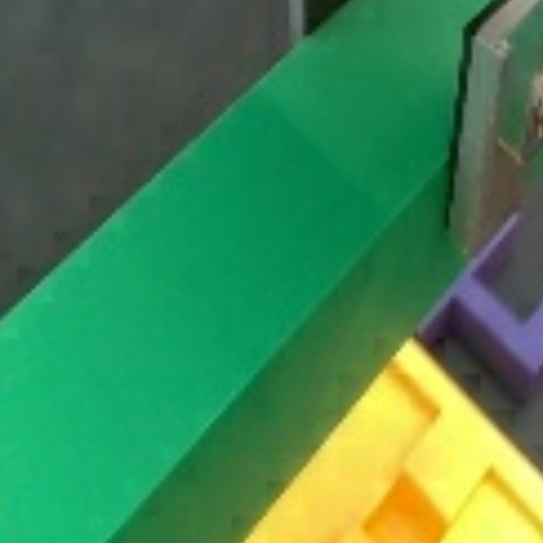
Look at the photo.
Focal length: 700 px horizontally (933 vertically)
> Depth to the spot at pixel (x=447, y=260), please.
15.7 centimeters.
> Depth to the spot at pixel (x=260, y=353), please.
12.2 centimeters.
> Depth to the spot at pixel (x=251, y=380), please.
12.0 centimeters.
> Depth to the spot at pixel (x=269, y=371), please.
12.3 centimeters.
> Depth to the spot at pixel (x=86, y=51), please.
44.4 centimeters.
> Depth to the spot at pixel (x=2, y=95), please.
42.5 centimeters.
